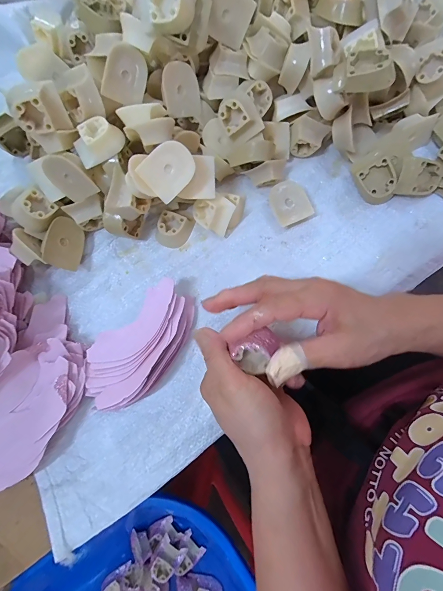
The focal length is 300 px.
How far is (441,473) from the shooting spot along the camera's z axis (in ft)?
0.60

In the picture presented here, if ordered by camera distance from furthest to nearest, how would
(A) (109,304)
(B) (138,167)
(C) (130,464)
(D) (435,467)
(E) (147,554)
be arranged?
(E) (147,554)
(A) (109,304)
(C) (130,464)
(B) (138,167)
(D) (435,467)

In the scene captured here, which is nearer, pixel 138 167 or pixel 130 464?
pixel 138 167

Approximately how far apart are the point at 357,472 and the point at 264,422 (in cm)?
17.3

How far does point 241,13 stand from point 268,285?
0.28 m

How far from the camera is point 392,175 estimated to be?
0.34 meters

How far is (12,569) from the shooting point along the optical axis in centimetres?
29.6

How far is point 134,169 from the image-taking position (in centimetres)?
27.8

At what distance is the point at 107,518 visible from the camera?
0.29 m

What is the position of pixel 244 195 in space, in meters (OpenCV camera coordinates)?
(0.028, -0.123, 0.372)

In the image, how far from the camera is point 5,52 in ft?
1.32

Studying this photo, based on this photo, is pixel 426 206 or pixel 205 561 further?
pixel 205 561

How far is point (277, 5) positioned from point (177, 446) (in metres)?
0.49

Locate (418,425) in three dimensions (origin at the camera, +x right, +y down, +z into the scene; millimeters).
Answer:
(152, 100, 233)

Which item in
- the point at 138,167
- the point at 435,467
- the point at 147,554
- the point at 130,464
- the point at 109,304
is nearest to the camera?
the point at 435,467

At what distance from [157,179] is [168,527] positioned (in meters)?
0.51

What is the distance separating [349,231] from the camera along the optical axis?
353 millimetres

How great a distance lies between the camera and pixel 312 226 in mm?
358

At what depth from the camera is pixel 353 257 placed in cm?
34.6

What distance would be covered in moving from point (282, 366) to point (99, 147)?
0.26 metres

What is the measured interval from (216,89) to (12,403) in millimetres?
392

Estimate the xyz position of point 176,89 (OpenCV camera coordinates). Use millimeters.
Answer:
(-48, -219, 320)
